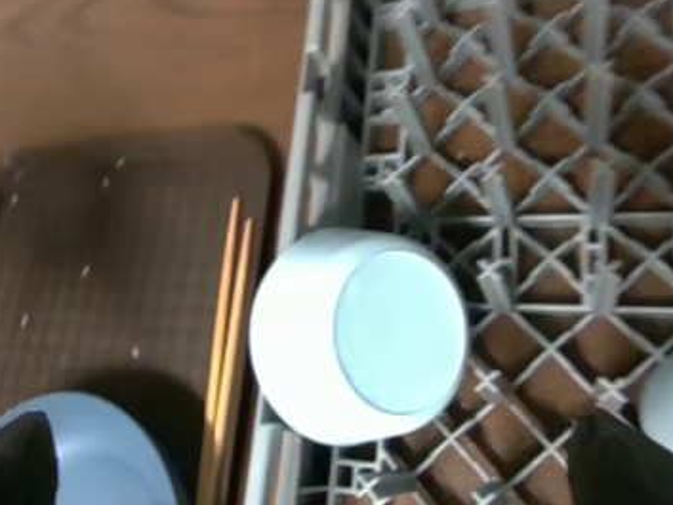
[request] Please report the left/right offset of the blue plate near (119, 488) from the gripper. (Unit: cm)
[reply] Close to 14 centimeters to the left.
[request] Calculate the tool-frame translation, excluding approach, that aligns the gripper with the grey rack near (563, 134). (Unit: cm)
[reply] Shift 15 centimeters to the right and 3 centimeters down.
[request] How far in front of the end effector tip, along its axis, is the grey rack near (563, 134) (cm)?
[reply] Approx. 32 centimeters.
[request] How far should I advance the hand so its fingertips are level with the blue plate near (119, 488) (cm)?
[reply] Something like 25 centimeters.
